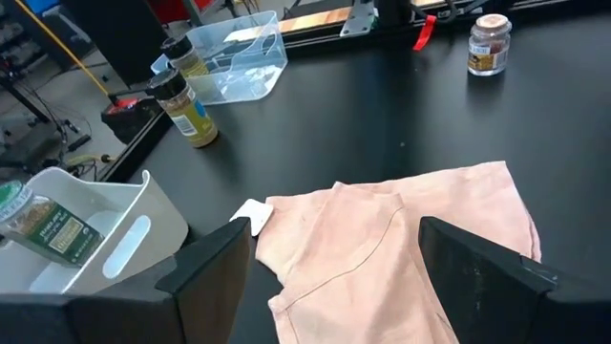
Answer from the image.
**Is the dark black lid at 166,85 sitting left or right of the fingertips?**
left

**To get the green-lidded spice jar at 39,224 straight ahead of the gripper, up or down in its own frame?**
down

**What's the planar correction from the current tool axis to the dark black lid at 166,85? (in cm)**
left: 18.6 cm / up: 2.9 cm

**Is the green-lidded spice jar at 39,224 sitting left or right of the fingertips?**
left

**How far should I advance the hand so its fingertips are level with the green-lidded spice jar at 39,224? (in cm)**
around 17.2 cm

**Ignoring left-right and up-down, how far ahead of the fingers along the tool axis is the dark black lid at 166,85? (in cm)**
around 29.8 cm

